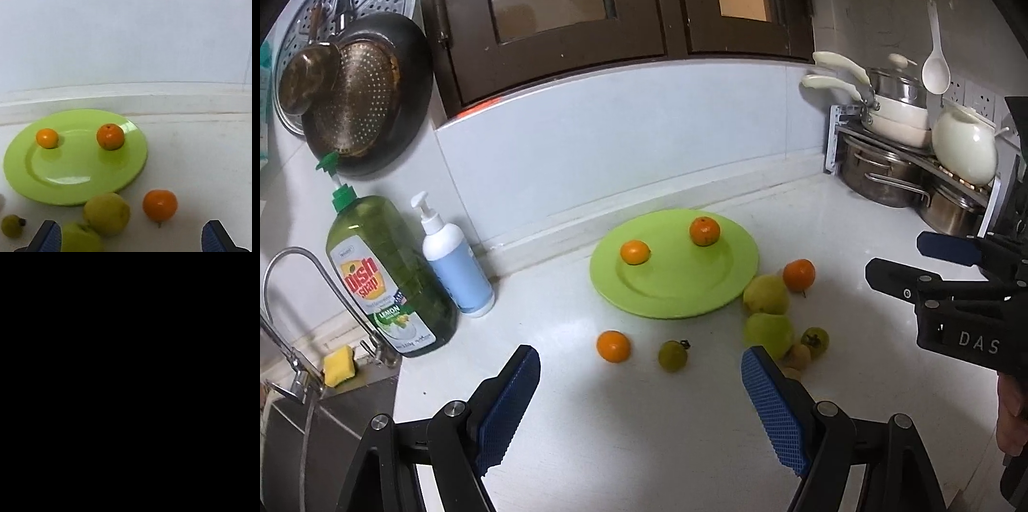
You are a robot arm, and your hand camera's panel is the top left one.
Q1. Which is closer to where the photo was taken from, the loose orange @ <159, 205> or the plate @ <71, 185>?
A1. Of the loose orange @ <159, 205> and the plate @ <71, 185>, the camera is closer to the loose orange.

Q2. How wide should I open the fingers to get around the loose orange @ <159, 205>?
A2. For the loose orange @ <159, 205>, the width is 4.0 centimeters.

